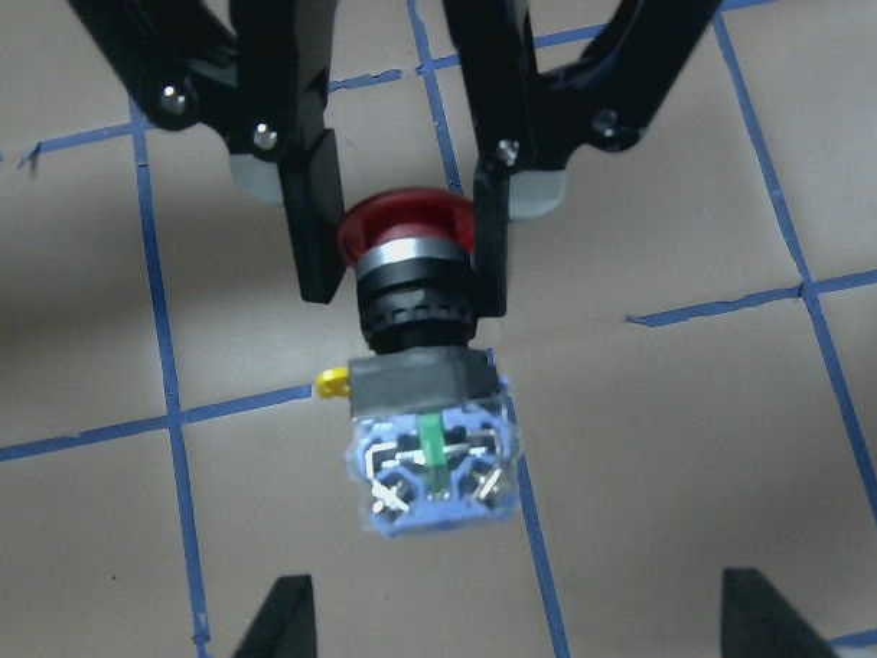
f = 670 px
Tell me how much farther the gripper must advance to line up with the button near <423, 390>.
Approx. 15 mm.
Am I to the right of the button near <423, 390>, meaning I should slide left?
Yep.
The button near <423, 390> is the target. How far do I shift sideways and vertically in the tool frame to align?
Left: 22 mm, then up: 45 mm.
